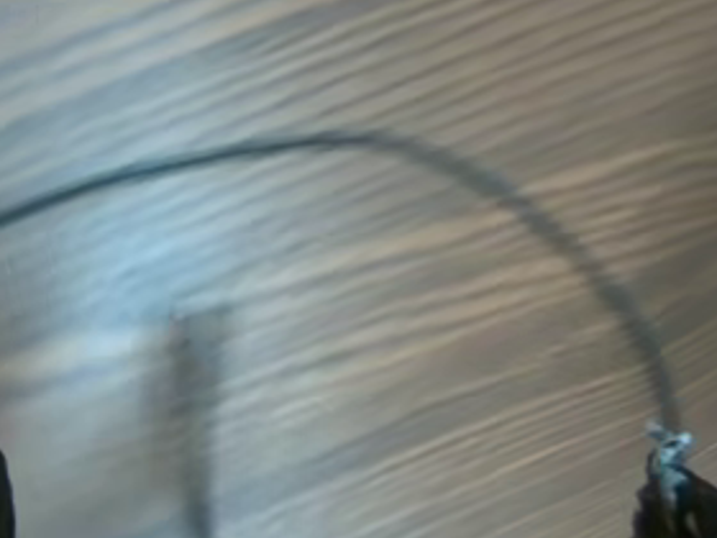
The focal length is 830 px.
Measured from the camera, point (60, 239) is 29.3 cm away.
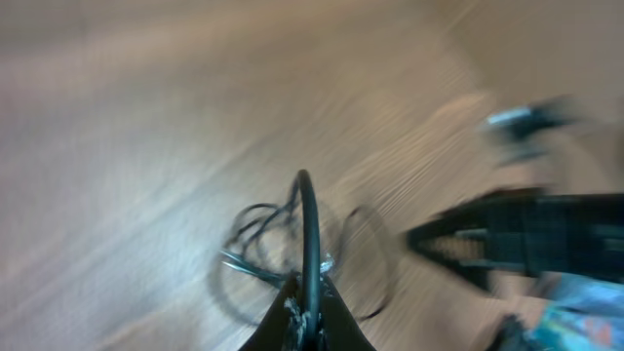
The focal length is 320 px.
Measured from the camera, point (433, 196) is 60.9 cm away.
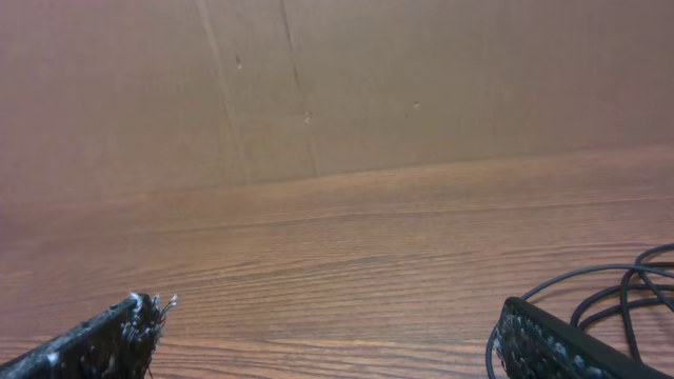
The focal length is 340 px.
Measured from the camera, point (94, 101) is 67.0 cm away.
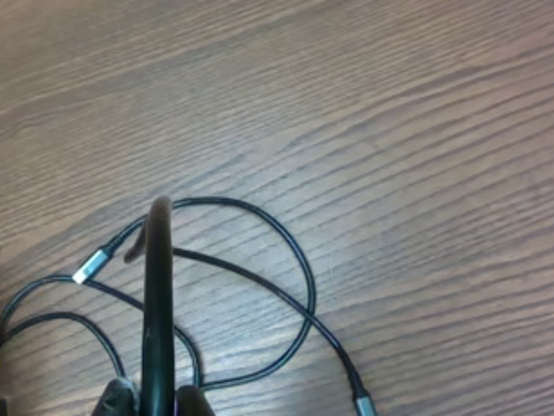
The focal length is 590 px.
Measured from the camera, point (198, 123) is 42.4 cm away.
